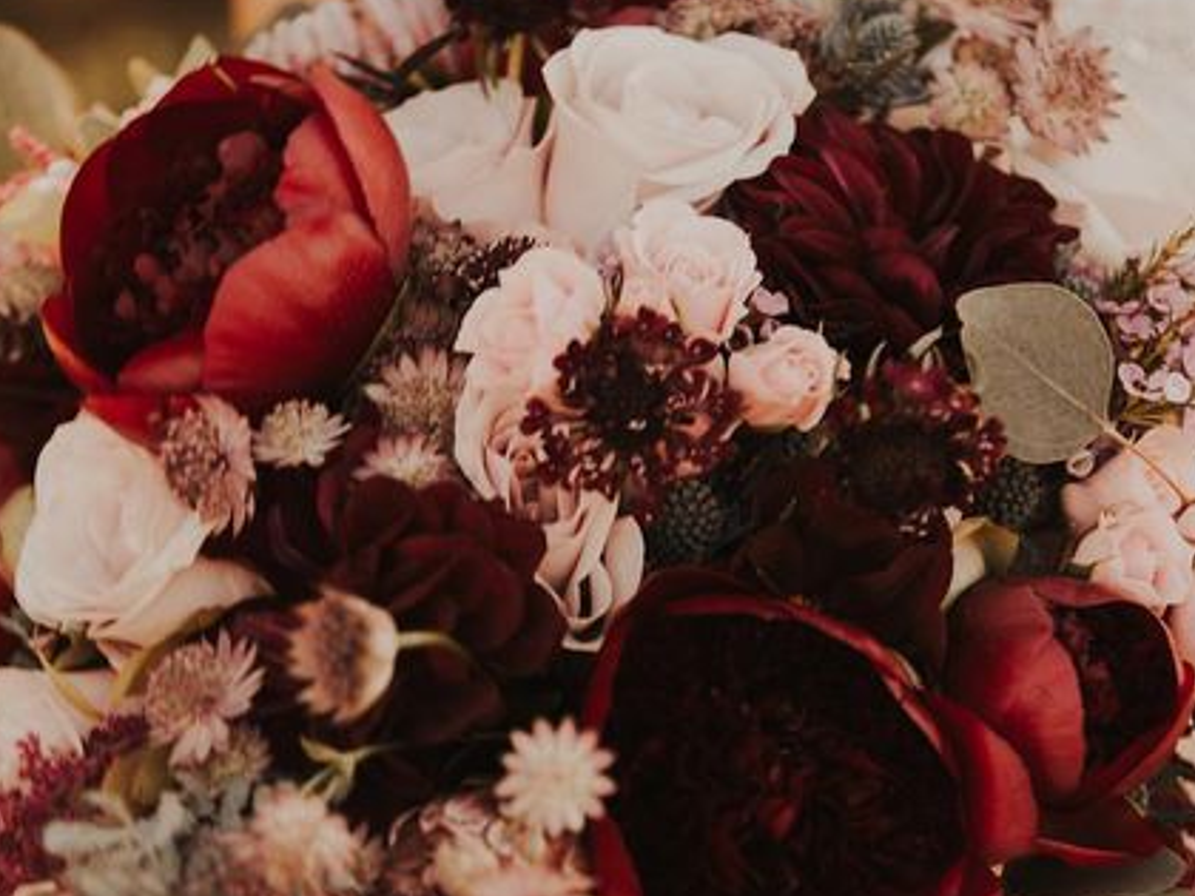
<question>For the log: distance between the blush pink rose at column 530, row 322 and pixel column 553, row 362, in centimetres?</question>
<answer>1.5 centimetres</answer>
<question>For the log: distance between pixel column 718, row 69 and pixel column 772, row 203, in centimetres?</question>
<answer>4.3 centimetres</answer>
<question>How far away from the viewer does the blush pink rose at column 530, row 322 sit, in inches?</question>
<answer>21.2 inches</answer>
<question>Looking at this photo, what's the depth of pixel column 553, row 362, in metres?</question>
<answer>0.530 metres</answer>
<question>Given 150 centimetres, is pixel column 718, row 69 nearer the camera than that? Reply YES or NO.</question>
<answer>YES</answer>
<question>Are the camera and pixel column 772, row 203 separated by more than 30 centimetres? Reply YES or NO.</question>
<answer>YES</answer>
